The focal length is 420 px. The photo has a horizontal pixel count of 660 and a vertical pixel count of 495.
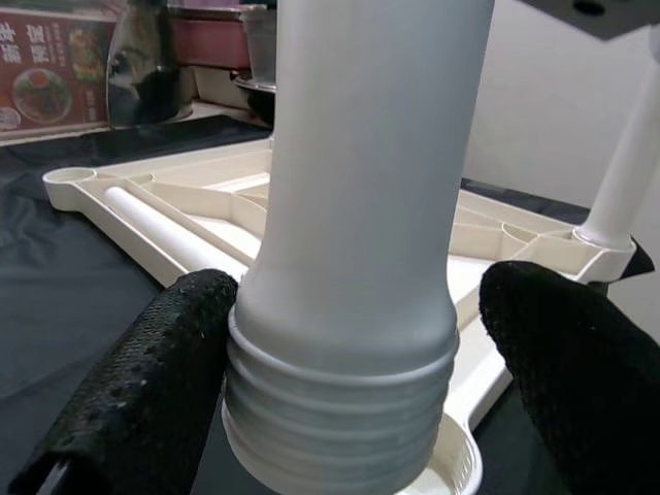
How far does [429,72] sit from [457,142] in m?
0.013

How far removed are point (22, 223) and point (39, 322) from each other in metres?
0.200

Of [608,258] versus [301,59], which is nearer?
[301,59]

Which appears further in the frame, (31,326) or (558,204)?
(558,204)

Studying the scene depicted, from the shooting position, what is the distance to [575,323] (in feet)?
0.234

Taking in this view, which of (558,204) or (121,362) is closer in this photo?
(121,362)

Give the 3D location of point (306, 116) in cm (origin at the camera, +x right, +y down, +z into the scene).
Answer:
(-0.4, -2.1, 6.6)

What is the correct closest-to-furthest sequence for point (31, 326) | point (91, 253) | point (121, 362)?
1. point (121, 362)
2. point (31, 326)
3. point (91, 253)

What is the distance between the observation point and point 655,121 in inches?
15.39

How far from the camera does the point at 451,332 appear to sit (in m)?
0.083

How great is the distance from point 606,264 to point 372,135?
483 mm

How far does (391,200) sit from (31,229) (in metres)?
0.519

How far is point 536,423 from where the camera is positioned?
78 mm

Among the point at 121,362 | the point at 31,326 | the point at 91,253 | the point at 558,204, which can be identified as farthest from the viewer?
the point at 558,204

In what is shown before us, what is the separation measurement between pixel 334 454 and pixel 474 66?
6.9 centimetres

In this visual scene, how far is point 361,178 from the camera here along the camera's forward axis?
65 millimetres

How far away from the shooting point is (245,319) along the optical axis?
0.078 metres

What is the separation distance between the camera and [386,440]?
73 mm

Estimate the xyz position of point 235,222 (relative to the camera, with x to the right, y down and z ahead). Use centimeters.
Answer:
(-11.2, -2.9, 49.1)

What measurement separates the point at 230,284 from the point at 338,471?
43mm

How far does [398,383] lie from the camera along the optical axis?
72mm

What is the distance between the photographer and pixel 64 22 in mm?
761

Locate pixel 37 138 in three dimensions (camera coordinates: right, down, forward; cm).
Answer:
(-55.0, -20.4, 77.9)
